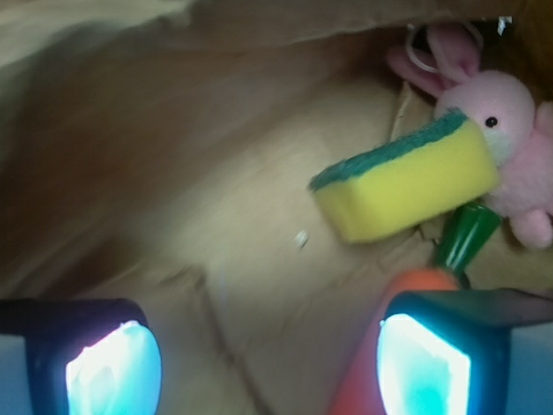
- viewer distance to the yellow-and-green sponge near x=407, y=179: 10.3 centimetres
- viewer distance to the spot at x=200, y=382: 12.6 centimetres
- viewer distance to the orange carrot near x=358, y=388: 13.0 centimetres
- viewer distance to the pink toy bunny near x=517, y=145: 11.7 centimetres
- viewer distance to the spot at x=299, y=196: 14.4 centimetres
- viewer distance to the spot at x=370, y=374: 13.1 centimetres
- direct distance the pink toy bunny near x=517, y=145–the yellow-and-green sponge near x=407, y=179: 5.4 centimetres
